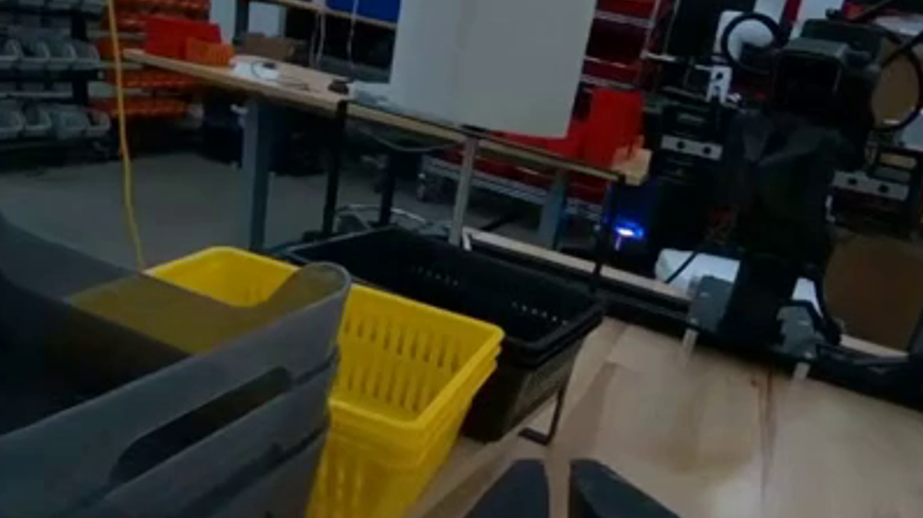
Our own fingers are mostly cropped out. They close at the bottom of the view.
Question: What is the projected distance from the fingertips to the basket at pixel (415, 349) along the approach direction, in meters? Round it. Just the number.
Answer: 0.24

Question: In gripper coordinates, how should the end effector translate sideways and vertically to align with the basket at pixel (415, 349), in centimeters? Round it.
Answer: left: 5; down: 6

